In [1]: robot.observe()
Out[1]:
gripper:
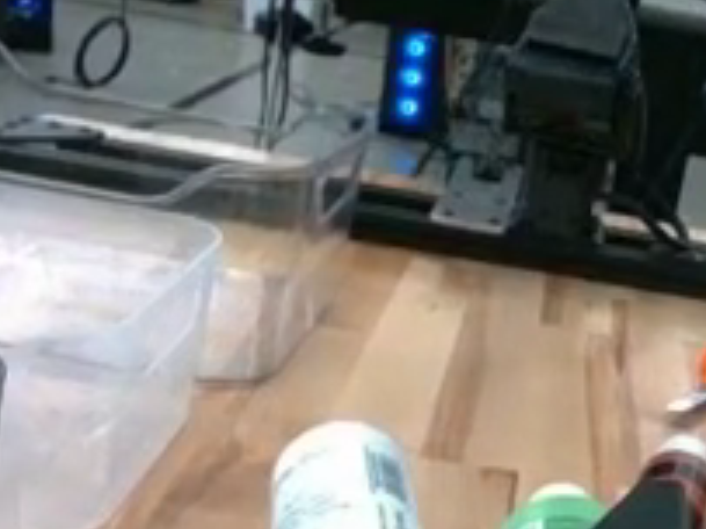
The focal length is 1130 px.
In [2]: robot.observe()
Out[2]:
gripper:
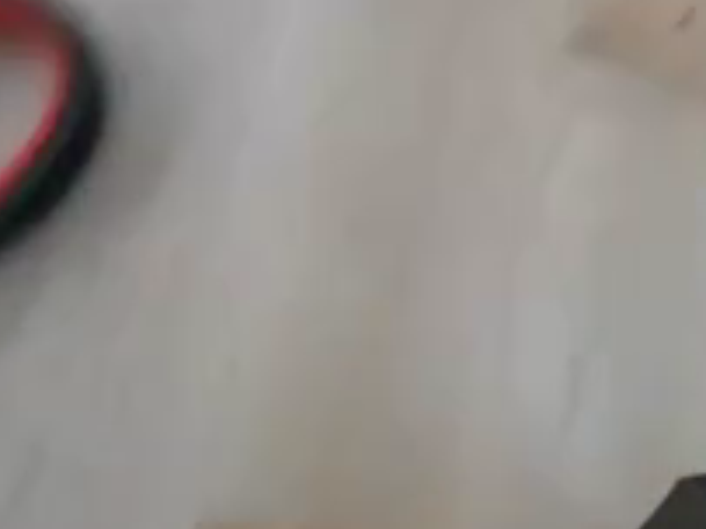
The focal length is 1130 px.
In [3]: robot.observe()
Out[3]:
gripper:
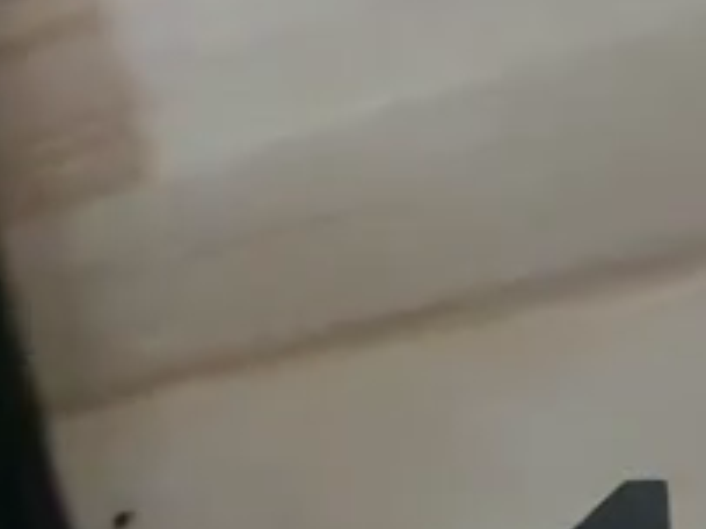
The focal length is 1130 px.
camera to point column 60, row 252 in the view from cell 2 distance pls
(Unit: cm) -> About 19.9 cm from the camera.
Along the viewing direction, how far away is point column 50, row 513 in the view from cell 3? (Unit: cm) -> Roughly 20.0 cm from the viewpoint.
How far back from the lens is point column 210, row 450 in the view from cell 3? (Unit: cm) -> 19.1 cm from the camera.
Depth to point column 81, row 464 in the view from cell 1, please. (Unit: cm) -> It's 40.8 cm away.
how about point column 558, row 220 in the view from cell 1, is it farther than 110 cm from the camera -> no
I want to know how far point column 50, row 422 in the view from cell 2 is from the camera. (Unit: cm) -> It's roughly 19.4 cm from the lens.
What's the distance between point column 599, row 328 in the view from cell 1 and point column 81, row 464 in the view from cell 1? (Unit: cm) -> About 34.5 cm, straight-line.
